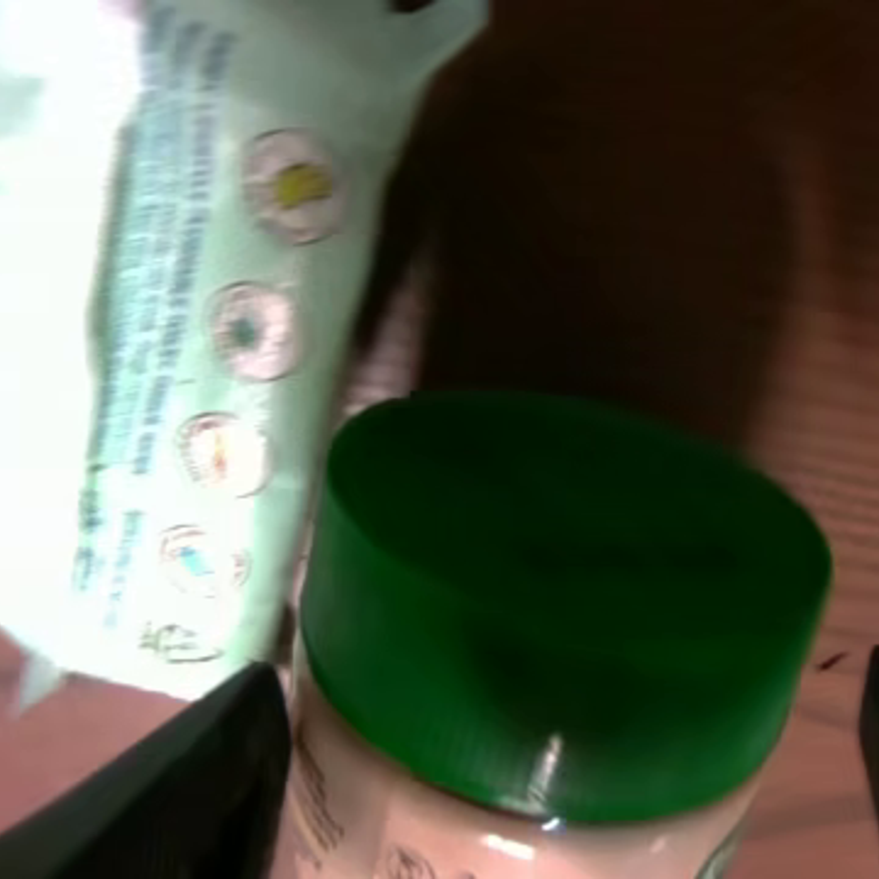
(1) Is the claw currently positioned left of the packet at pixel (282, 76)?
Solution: no
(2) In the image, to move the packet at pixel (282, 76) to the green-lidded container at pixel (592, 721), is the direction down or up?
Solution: down
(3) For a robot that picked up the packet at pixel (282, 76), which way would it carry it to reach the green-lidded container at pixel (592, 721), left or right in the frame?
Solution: right
